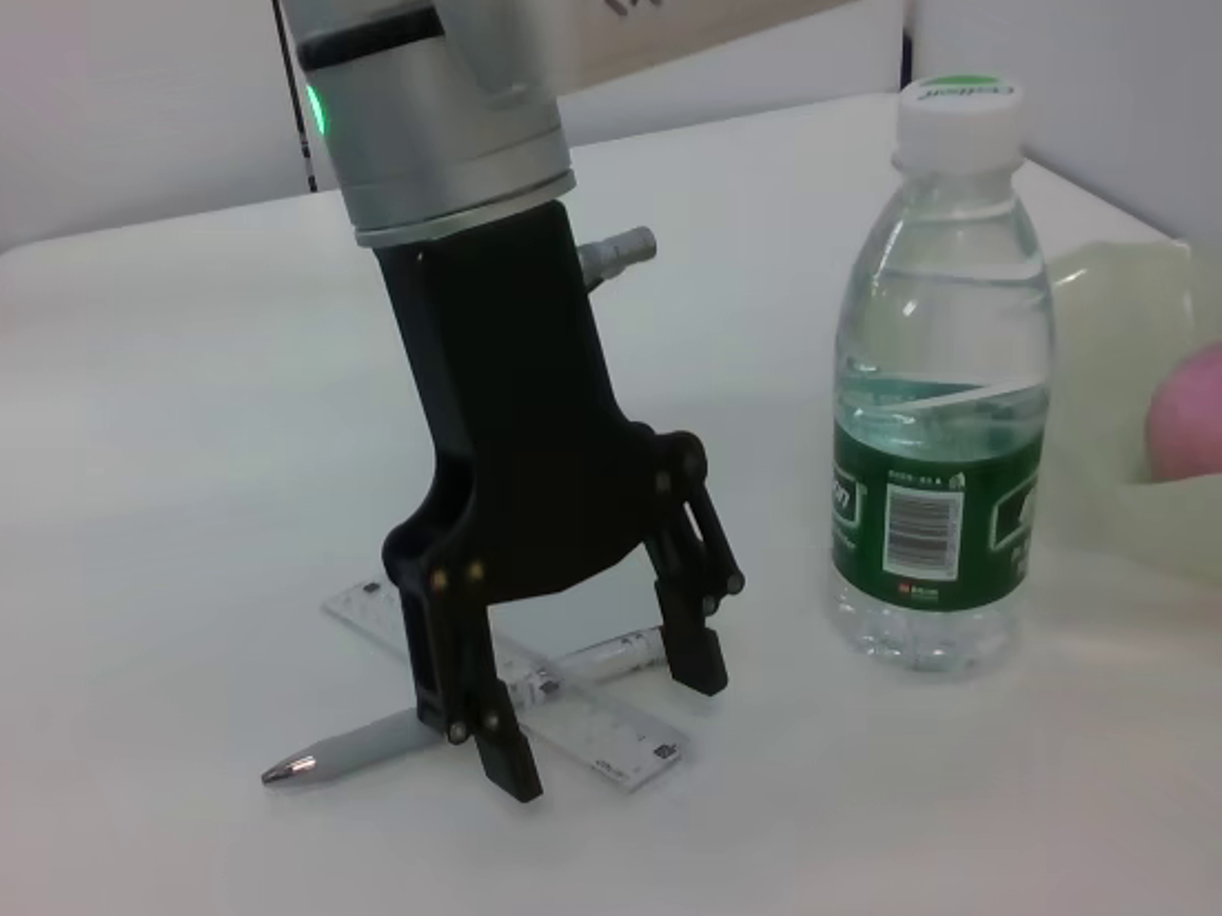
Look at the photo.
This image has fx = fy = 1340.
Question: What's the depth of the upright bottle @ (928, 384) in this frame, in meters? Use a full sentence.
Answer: The upright bottle @ (928, 384) is at a depth of 0.369 meters.

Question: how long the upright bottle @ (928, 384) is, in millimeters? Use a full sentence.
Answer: Lengthwise, the upright bottle @ (928, 384) comes in at around 177 millimeters.

